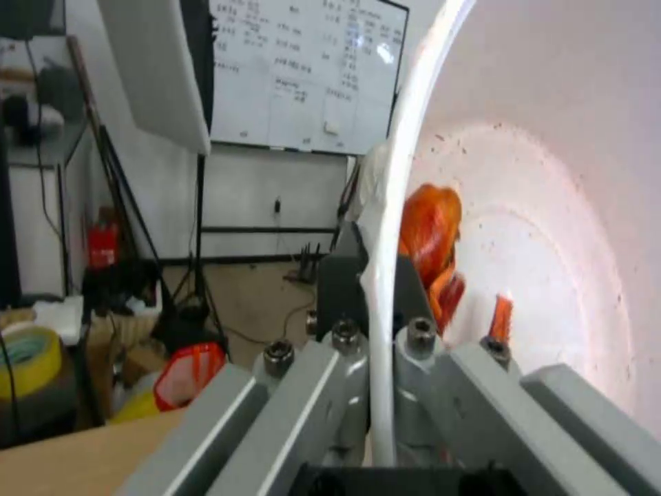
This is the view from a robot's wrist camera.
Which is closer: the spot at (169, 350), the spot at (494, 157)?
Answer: Of the two, the spot at (169, 350) and the spot at (494, 157), the one nearest the camera is the spot at (494, 157).
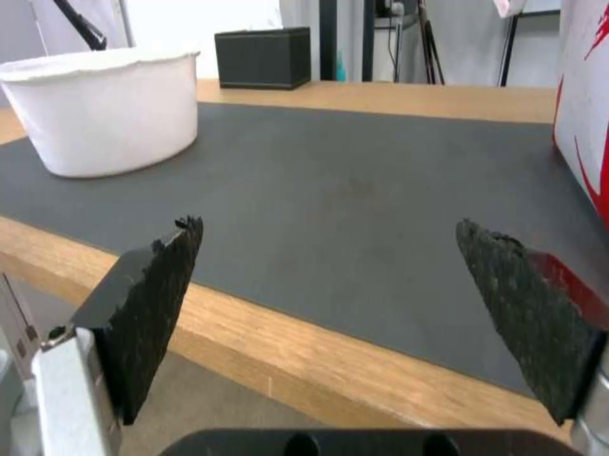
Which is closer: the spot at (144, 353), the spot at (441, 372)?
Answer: Of the two, the spot at (144, 353) and the spot at (441, 372), the one nearest the camera is the spot at (144, 353).
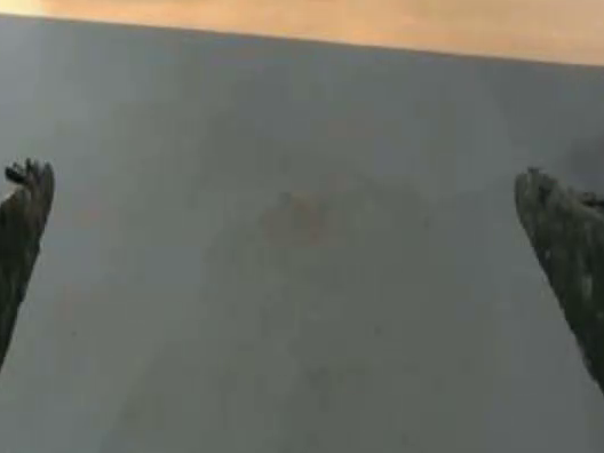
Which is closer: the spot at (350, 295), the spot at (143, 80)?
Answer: Of the two, the spot at (350, 295) and the spot at (143, 80), the one nearest the camera is the spot at (350, 295).
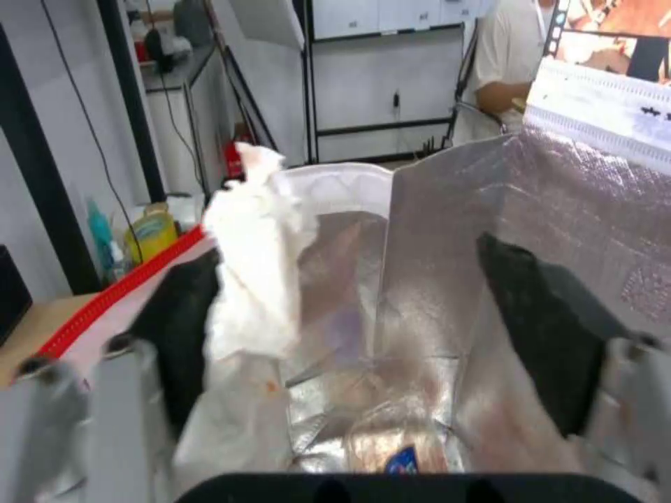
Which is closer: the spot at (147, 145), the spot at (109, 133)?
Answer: Of the two, the spot at (147, 145) and the spot at (109, 133), the one nearest the camera is the spot at (109, 133).
